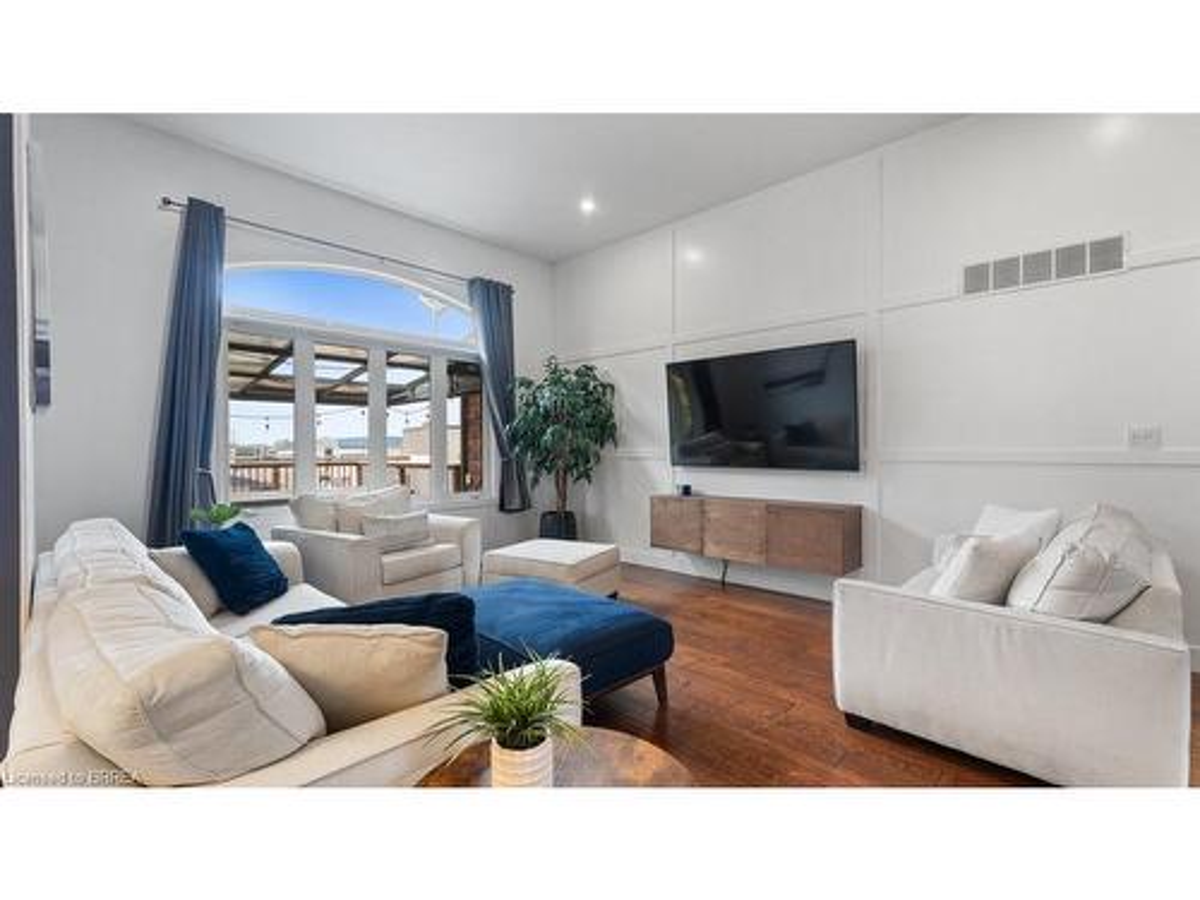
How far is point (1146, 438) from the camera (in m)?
2.66
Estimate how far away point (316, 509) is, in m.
3.33
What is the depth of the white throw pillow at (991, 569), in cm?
187.4
